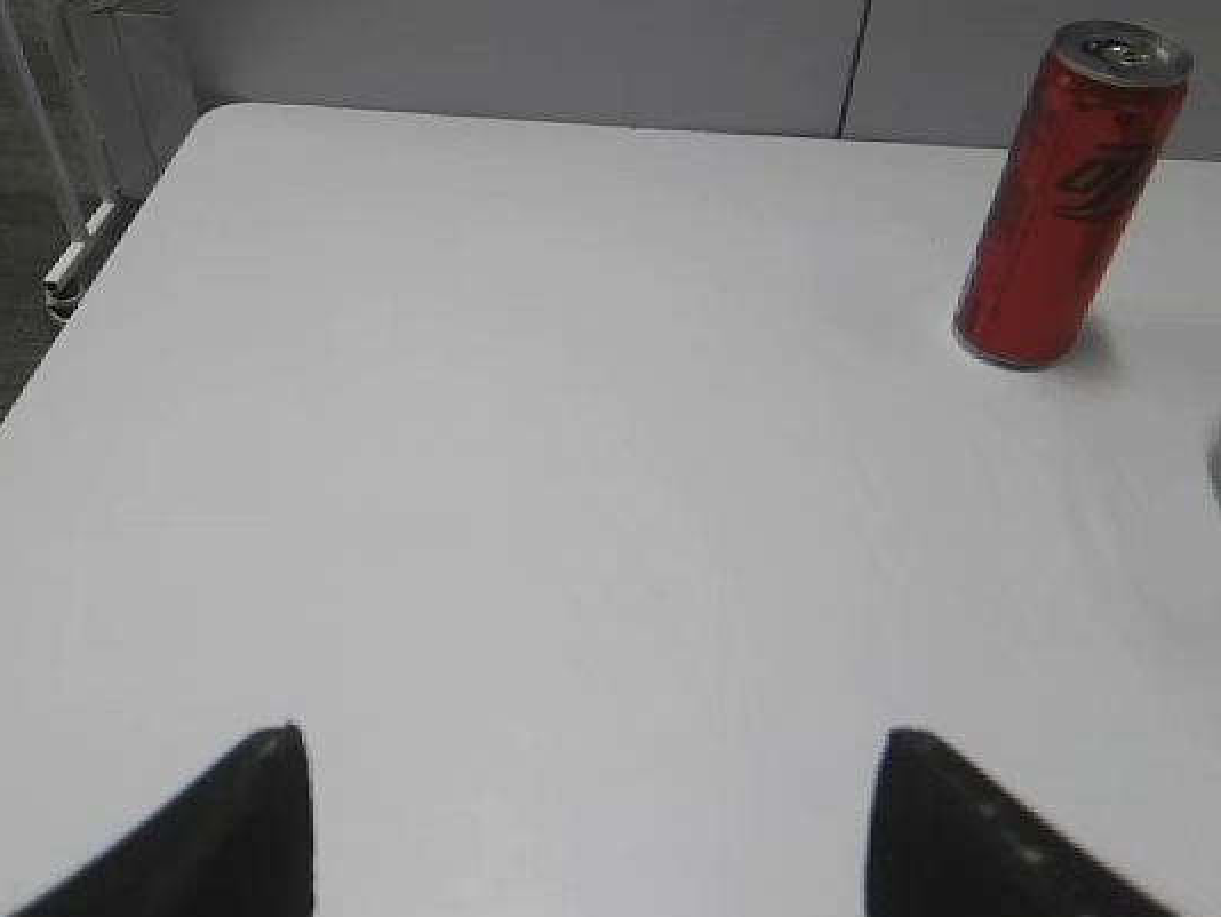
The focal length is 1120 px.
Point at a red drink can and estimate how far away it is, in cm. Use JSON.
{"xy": [1107, 90], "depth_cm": 43.2}
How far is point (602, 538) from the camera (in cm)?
46.2
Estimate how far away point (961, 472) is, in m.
0.49
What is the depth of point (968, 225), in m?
0.62
